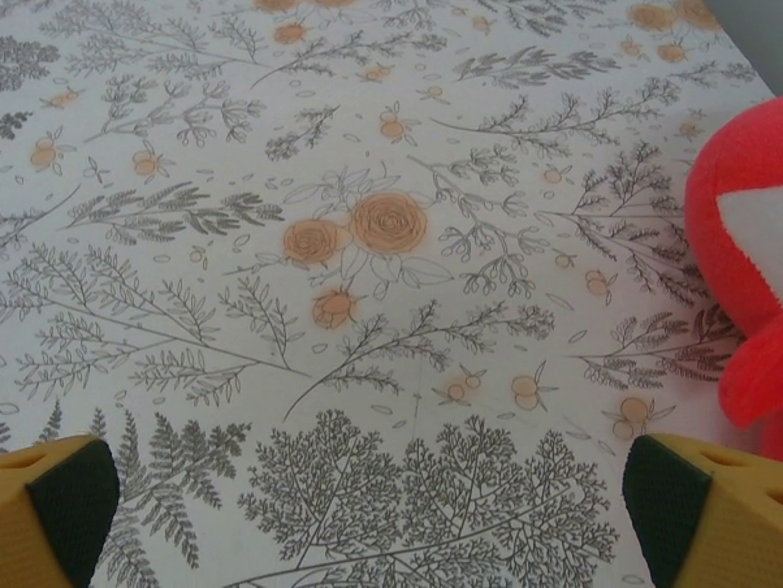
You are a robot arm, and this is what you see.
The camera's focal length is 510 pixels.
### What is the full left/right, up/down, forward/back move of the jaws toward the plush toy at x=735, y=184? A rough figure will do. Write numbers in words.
right six inches, up one inch and forward five inches

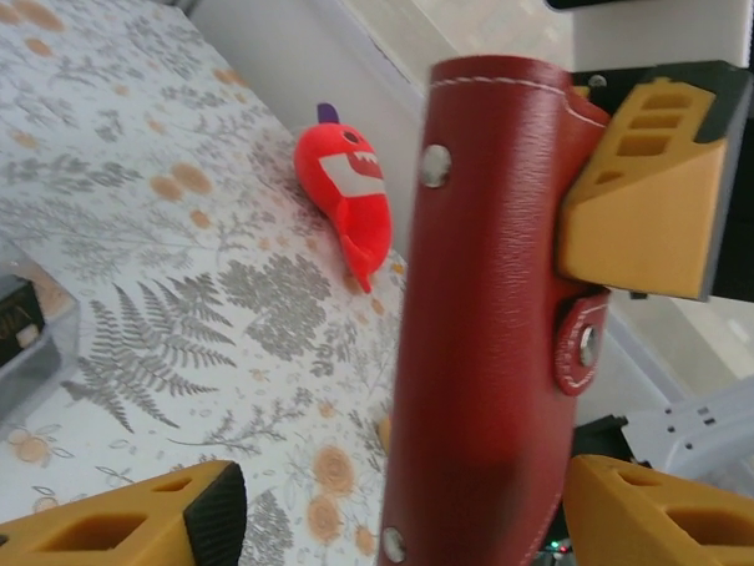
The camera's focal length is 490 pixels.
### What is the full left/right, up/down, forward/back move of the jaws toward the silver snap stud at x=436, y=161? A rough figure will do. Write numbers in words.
right zero inches, up two inches and forward zero inches

